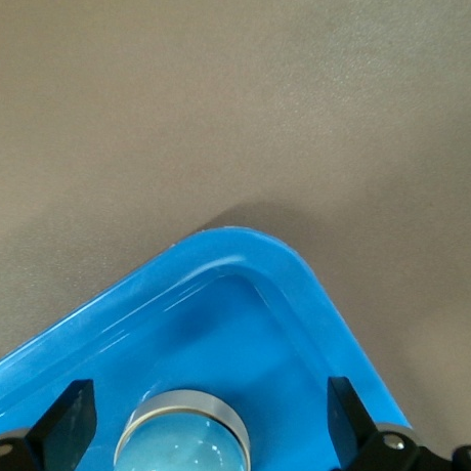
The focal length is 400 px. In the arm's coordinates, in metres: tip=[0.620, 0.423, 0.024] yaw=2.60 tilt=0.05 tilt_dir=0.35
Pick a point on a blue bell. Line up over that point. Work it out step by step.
Blue bell: at (182, 444)
Spot straight below the gripper: (214, 360)
Gap right in the image ~ -0.010 m
Gap up in the image ~ -0.021 m
Image right, in the arm's axes = (cos(yaw), sin(yaw)) = (cos(2.60), sin(2.60)) = (-0.857, 0.516)
Image up, in the arm's axes = (-sin(yaw), cos(yaw)) = (-0.516, -0.857)
Move = gap right * image right + gap up * image up = -0.010 * (-0.857, 0.516) + (-0.021) * (-0.516, -0.857) = (0.019, 0.013) m
New position = tip + move = (0.620, 0.423) + (0.019, 0.013) = (0.639, 0.436) m
Distance to move = sqrt(0.019**2 + 0.013**2) = 0.023 m
Lined up before the move (within 0.02 m)? 0.023 >= 0.02, so no
